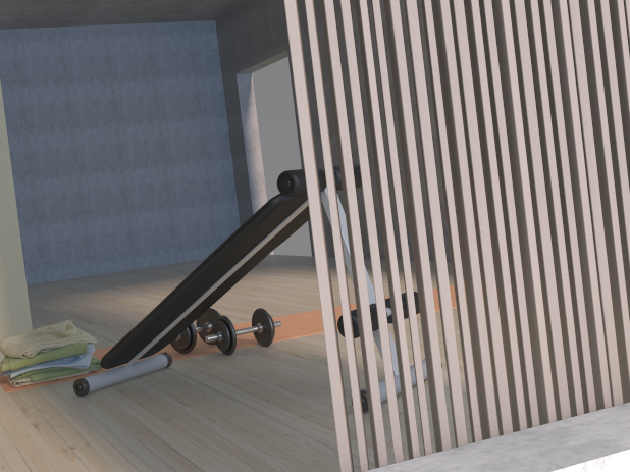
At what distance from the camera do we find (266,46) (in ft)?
30.6

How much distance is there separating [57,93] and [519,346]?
353 inches

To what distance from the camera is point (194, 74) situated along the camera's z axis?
411 inches

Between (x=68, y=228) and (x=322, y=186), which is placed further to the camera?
(x=68, y=228)

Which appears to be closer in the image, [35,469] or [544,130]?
[544,130]

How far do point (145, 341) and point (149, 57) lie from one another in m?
7.31

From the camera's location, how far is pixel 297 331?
437cm

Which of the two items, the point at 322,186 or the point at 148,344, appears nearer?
the point at 322,186

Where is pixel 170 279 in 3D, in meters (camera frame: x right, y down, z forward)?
(-1.31, 0.40, 8.17)

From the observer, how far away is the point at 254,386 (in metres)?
3.25

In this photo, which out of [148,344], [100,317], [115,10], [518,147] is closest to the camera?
[518,147]

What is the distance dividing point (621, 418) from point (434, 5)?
0.73m

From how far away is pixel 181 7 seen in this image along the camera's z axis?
9605 mm

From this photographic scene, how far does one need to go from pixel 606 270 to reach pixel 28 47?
9.05m

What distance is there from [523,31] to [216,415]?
1.78 metres

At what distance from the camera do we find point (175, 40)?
33.9 feet

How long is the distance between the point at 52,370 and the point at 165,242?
651cm

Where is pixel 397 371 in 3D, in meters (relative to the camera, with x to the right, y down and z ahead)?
(0.26, 0.43, 2.90)

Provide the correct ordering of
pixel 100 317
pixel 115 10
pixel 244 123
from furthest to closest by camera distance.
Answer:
pixel 244 123 > pixel 115 10 > pixel 100 317

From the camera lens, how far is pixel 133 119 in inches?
398

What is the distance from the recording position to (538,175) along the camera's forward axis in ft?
5.00

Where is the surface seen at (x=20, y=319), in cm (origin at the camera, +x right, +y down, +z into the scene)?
(-150, 43, 455)

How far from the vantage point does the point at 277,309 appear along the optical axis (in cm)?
529
